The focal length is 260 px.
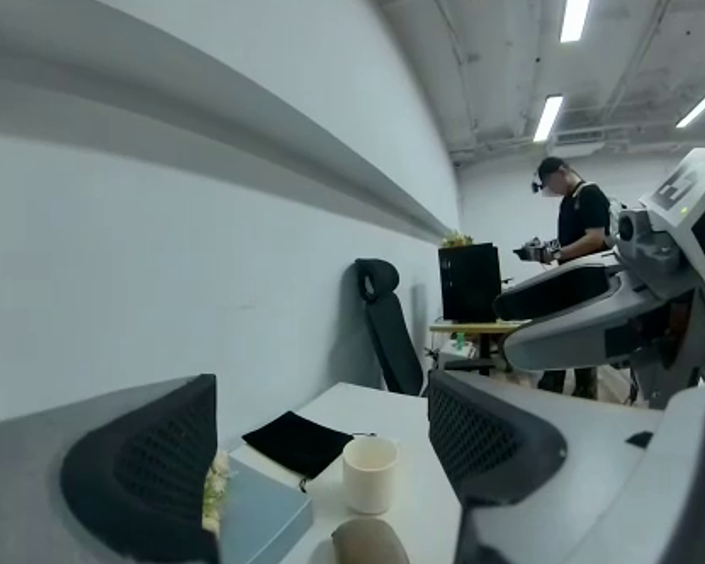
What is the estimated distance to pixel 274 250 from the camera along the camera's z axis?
64.8 centimetres

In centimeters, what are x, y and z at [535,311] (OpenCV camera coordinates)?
(15.0, 2.7, 19.1)

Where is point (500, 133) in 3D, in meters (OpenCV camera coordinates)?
(2.548, -2.397, 3.599)

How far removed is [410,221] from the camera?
188.6 centimetres

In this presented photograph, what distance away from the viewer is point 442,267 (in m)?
1.682

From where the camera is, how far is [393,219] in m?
1.530

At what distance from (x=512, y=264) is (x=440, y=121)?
2.610 m

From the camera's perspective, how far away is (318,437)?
530 mm

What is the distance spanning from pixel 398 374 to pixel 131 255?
85.8 centimetres

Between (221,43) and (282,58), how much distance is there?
0.589 ft

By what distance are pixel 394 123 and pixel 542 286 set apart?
1.271m

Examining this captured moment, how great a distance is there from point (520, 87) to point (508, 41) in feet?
2.864

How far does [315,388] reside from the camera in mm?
795

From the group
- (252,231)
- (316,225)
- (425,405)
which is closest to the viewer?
(252,231)

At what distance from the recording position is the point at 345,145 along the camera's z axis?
672 millimetres

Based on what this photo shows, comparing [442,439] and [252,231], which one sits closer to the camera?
[442,439]

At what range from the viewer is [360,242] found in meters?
1.115

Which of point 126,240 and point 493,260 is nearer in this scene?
point 126,240

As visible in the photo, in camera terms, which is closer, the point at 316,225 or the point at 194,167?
the point at 194,167

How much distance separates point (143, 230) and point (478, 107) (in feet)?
13.517

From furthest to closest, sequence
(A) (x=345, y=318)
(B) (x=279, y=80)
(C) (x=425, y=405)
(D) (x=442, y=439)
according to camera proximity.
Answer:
1. (A) (x=345, y=318)
2. (C) (x=425, y=405)
3. (B) (x=279, y=80)
4. (D) (x=442, y=439)

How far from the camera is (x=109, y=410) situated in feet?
0.141

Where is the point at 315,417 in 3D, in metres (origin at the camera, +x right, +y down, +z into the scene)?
(-0.091, 0.355, 0.637)
